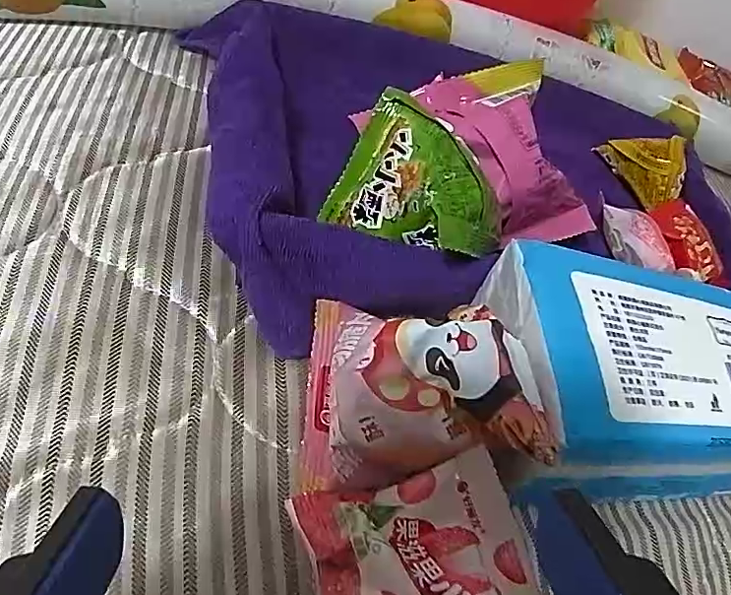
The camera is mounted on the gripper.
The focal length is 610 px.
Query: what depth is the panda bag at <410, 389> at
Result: ~189 mm
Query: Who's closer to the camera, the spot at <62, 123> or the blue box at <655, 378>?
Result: The blue box at <655, 378>
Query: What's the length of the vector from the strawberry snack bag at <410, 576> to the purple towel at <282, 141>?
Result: ~194 mm
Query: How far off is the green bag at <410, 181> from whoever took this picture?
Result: ~240 mm
